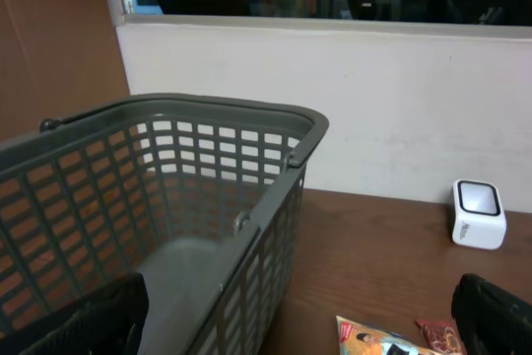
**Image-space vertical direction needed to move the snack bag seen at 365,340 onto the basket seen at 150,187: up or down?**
Up

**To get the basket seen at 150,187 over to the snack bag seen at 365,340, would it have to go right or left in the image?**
Right

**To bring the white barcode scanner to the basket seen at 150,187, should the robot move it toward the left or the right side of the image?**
Left

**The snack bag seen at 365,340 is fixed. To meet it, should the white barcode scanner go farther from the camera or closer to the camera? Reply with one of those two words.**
Closer

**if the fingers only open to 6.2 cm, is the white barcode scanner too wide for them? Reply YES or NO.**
YES

